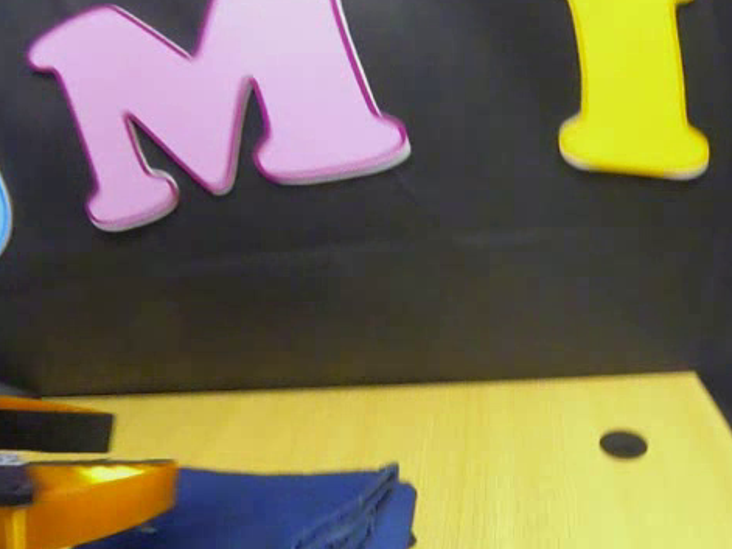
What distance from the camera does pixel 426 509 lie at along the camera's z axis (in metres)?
0.415

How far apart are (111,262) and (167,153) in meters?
0.177

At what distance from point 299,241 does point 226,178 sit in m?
0.113

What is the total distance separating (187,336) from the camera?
617 mm

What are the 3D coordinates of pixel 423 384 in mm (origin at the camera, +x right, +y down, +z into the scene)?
(76, 158, 626)

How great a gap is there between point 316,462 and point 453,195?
358mm

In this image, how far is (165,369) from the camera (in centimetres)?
65.0

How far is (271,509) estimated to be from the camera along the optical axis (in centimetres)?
38.5

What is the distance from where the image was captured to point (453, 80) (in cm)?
45.5

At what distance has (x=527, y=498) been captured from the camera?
0.409 metres

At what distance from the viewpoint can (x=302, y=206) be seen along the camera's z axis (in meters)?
0.526

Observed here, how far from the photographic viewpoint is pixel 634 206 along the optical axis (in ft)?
1.588

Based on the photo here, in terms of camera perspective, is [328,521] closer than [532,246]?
Yes

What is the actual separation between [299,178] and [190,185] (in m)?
0.121

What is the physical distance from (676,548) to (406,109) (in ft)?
1.687

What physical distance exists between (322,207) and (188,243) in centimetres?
16.3

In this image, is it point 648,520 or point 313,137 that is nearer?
point 648,520

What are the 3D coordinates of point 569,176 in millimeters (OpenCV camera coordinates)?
(209, -125, 481)

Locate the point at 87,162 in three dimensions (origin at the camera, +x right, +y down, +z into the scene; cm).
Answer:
(-31.0, -16.9, 51.0)

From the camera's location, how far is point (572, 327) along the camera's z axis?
557mm

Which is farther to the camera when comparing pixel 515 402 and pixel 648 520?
pixel 515 402
